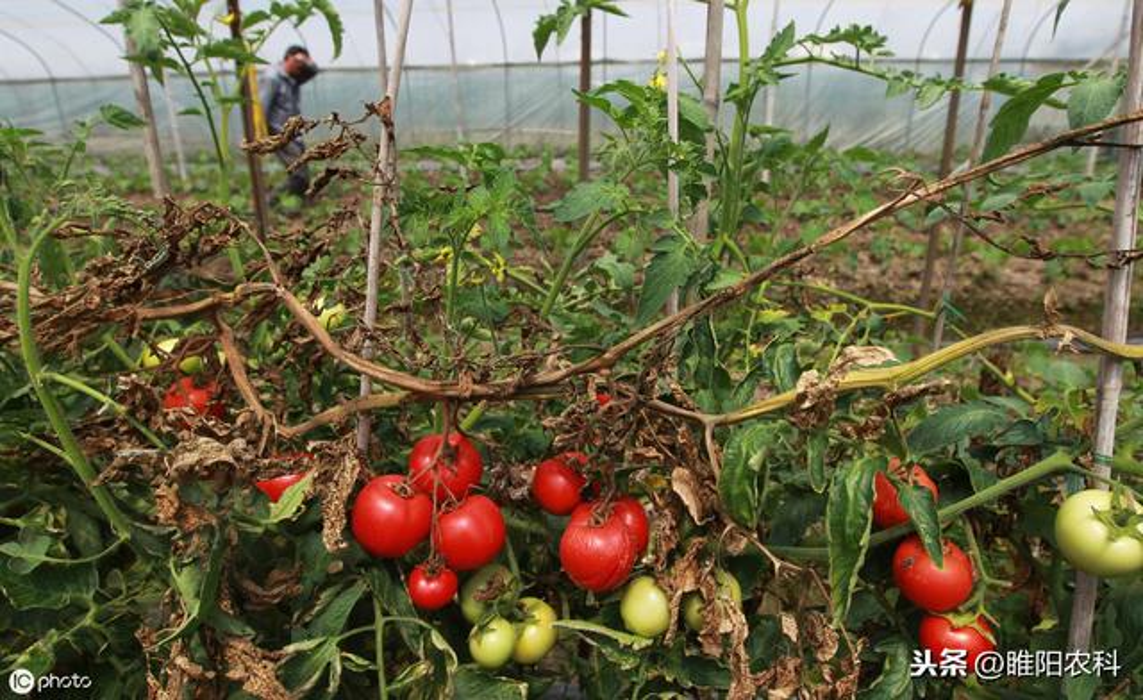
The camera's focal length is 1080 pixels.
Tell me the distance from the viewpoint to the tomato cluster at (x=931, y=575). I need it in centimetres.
Relative to the camera, the tomato cluster at (x=931, y=575) sits at a depth of 93.6 cm.
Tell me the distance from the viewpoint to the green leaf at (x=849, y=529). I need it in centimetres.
Relative to the camera, the green leaf at (x=849, y=529) sits at a depth of 85.0 cm.
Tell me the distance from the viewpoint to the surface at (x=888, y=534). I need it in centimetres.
Relative to the camera, the surface at (x=888, y=534) sits at a depth of 95.1 cm.
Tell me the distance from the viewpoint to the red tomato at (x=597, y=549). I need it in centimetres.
Relative to the camera, the red tomato at (x=597, y=549) sits at a depth of 90.9 cm.
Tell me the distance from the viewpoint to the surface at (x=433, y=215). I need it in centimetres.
Relative to the camera, the surface at (x=433, y=215) sits at a depth of 103.5 cm.
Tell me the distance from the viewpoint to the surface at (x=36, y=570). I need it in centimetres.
Relative to the camera, the surface at (x=36, y=570) sits at a depth of 95.5 cm.
